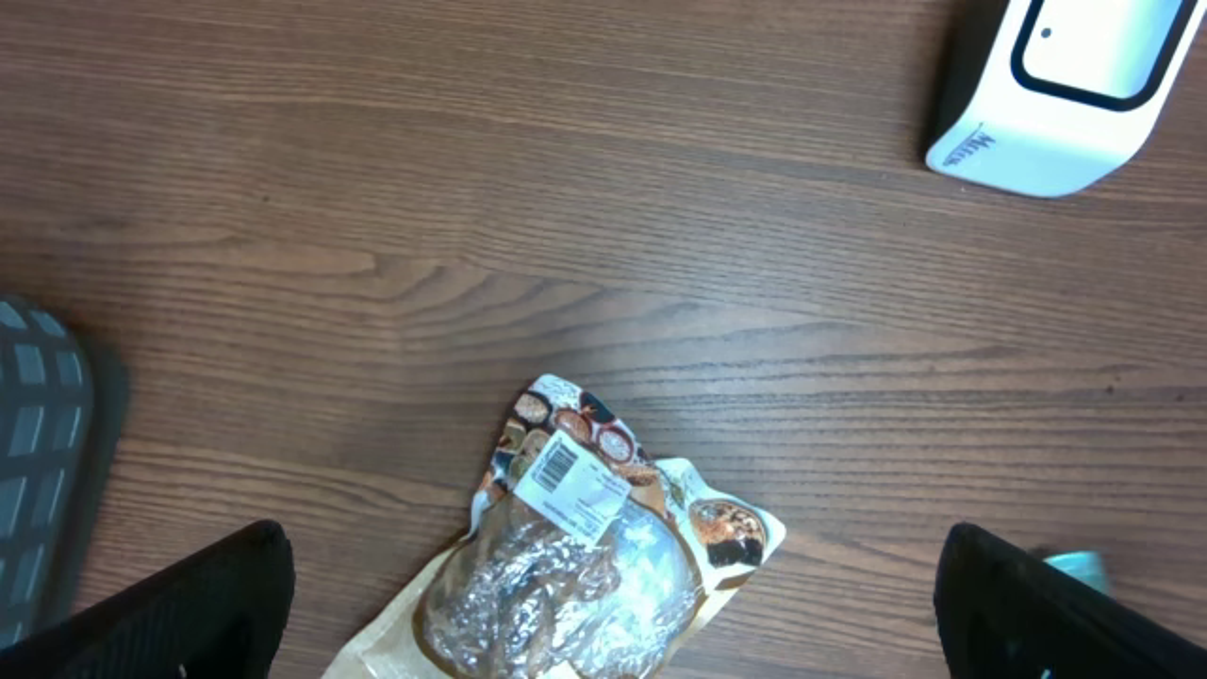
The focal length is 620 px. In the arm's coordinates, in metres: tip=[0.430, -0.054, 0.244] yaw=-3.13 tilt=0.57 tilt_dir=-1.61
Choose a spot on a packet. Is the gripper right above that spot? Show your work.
Packet: at (606, 555)
Going straight down, the gripper lands at: (590, 455)
Error right in the picture ≈ 0.009 m
Error up in the picture ≈ -0.050 m
Picture right, in the arm's axes = (cos(yaw), sin(yaw)) = (cos(-3.13), sin(-3.13)) = (-1.000, -0.012)
Picture up, in the arm's axes = (-sin(yaw), cos(yaw)) = (0.012, -1.000)
Move = error right × picture right + error up × picture up = 0.009 × (-1.000, -0.012) + (-0.050) × (0.012, -1.000) = (-0.010, 0.050) m
New position = tip + move = (0.430, -0.054) + (-0.010, 0.050) = (0.420, -0.004) m
Length of the move = √((-0.010)² + 0.050²) = 0.051 m
Lined up (within 0.02 m)? 0.051 ≥ 0.02, so no
